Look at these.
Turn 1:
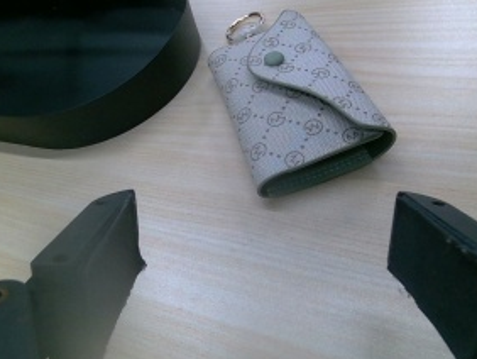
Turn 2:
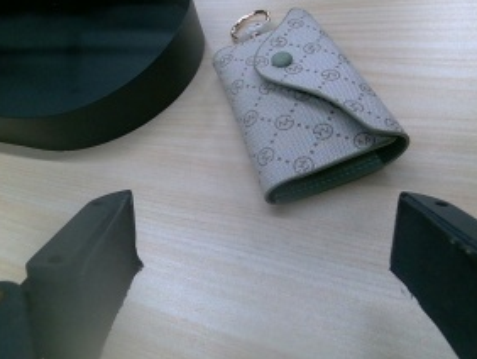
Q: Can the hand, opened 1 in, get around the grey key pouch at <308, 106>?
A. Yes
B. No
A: B
